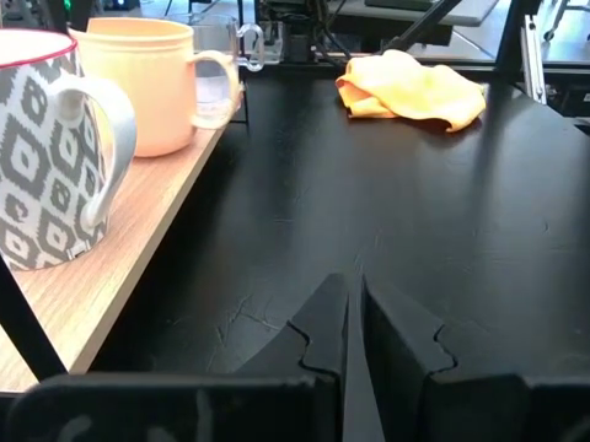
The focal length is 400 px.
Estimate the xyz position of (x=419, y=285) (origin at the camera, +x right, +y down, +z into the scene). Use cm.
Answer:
(8.7, 4.5, 27.1)

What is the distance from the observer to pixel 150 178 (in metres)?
0.265

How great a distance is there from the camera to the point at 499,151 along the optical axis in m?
0.448

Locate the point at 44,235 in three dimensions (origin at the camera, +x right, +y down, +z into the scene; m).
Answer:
(-0.106, 0.006, 0.173)

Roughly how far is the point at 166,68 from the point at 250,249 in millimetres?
138

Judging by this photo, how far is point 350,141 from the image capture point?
0.470 metres

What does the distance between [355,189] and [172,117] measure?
17.6 cm

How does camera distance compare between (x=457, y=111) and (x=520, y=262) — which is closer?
(x=520, y=262)

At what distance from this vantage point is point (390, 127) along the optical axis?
0.508 meters

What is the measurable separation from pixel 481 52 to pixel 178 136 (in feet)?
2.521

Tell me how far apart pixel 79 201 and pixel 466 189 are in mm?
329

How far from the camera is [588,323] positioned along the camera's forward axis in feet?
0.792

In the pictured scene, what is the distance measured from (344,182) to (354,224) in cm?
7.0

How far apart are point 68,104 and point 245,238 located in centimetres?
17.1

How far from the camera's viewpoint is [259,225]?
1.080 feet

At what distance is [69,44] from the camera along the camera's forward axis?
0.562 ft

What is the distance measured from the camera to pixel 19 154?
15.4 centimetres

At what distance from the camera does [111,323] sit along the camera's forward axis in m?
0.170

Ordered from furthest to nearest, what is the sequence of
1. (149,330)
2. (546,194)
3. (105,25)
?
1. (546,194)
2. (105,25)
3. (149,330)

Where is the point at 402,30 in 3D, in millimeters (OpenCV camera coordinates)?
(248, -440, 905)

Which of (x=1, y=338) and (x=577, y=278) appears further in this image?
(x=577, y=278)

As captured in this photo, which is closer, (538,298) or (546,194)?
(538,298)

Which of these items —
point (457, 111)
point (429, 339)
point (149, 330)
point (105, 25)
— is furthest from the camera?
point (457, 111)
